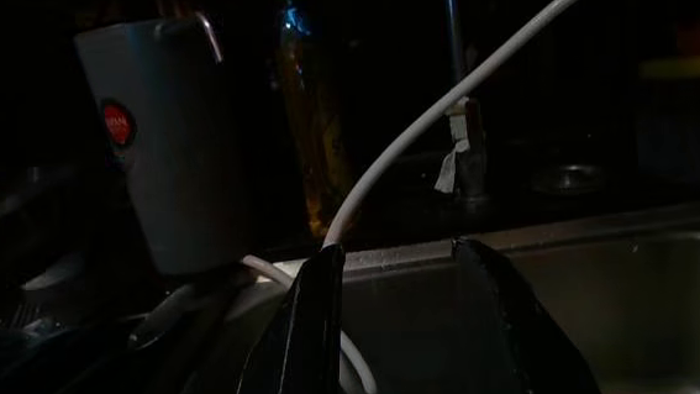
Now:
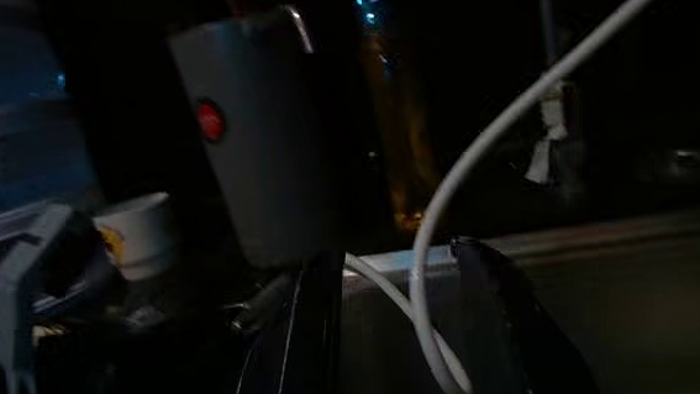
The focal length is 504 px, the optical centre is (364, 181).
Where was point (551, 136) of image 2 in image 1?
[457, 149]
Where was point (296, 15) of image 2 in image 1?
[206, 24]
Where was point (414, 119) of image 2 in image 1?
[328, 128]
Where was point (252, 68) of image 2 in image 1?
[163, 72]
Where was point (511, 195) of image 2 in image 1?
[421, 204]
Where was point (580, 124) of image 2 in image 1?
[482, 138]
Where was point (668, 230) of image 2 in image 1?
[558, 238]
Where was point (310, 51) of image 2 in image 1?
[220, 60]
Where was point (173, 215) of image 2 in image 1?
[76, 221]
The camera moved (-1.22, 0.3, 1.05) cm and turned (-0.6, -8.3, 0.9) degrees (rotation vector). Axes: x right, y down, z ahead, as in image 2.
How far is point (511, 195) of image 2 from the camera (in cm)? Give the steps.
Same point in image 1: (421, 204)
Lens distortion: small
With the camera's turn undone = (421, 204) rotated by (0.6, 8.3, -0.9) degrees = (497, 198)
Disparity in x = 497 − 511 = -14 px
Pixels from centre = 497 − 364 = 133 px
Depth = (focal length × move right − pixels from centre × move ahead) / disparity = (504 × (-1.22) − 133 × 1.05) / (-14) = (-614.88 − 139.65) / (-14) = -754.53 / (-14) = 53.9 cm
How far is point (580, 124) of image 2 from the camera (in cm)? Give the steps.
Same point in image 1: (482, 138)
Lens distortion: small
With the camera's turn undone = (482, 138) rotated by (0.6, 8.3, -0.9) degrees = (562, 128)
Disparity in x = 562 − 580 = -18 px
Pixels from centre = 562 − 364 = 198 px
Depth = (focal length × move right − pixels from centre × move ahead) / disparity = (504 × (-1.22) − 198 × 1.05) / (-18) = (-614.88 − 207.9) / (-18) = -822.78 / (-18) = 45.7 cm
